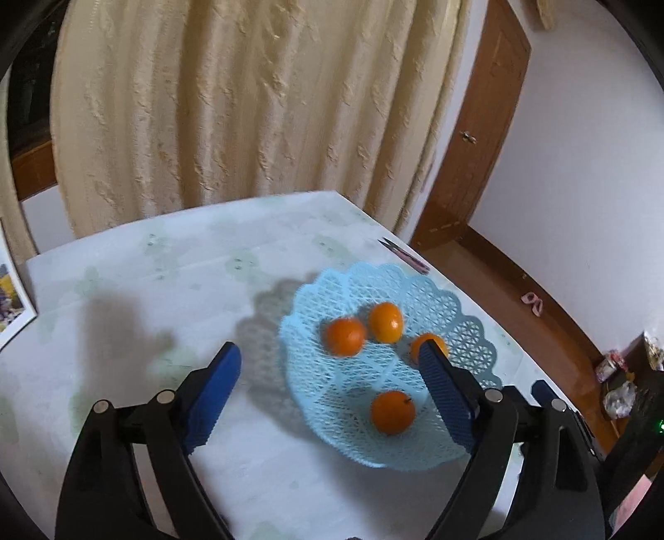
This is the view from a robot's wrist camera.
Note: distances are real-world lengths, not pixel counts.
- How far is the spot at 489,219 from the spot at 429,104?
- Approximately 174.1 cm.
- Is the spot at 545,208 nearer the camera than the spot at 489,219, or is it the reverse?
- The spot at 545,208.
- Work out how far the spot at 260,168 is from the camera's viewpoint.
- Approximately 56.1 cm.
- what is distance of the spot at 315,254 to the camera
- Approximately 36.3 cm.
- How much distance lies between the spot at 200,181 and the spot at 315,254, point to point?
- Approximately 33.5 cm.
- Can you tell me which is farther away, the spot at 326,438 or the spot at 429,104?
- The spot at 429,104.
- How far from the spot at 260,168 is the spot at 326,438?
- Approximately 57.8 cm.
